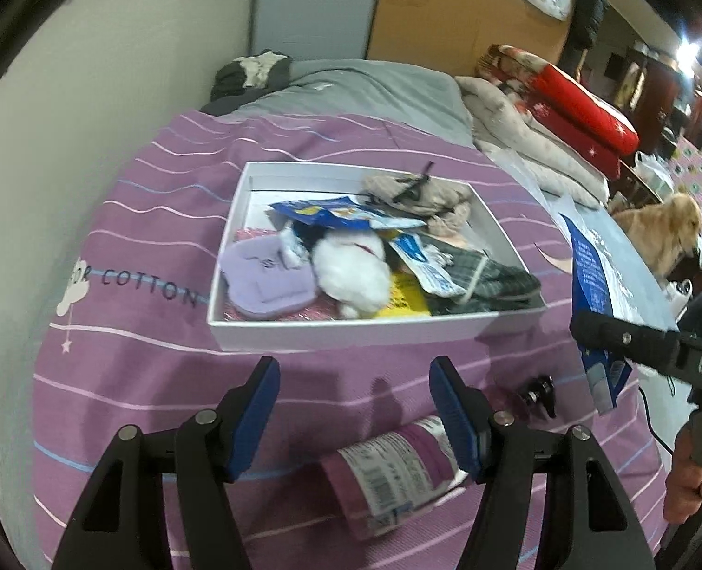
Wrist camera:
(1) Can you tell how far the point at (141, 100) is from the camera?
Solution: 12.8 inches
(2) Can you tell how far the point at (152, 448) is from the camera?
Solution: 2.4 inches
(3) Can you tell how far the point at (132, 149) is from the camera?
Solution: 13.9 inches
